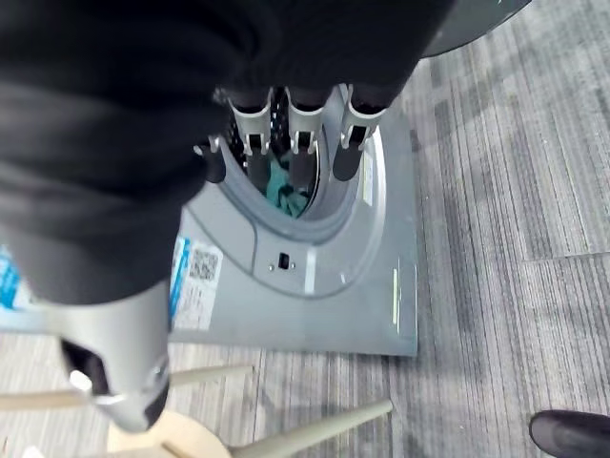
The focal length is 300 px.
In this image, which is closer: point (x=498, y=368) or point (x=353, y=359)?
Point (x=498, y=368)
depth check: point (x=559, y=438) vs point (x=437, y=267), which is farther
Point (x=437, y=267)
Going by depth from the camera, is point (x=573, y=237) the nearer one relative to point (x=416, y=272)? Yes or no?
Yes
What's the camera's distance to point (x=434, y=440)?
~0.544 m
